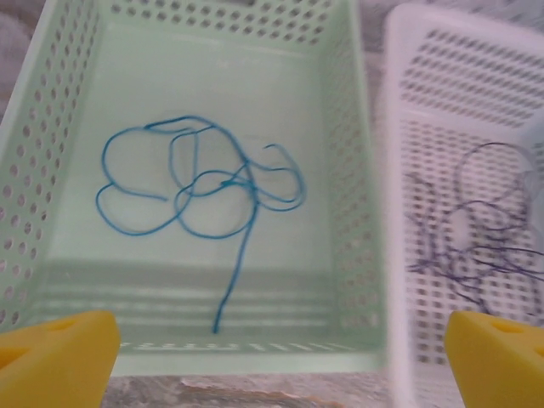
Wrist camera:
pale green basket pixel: 348,170
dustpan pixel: Not in frame
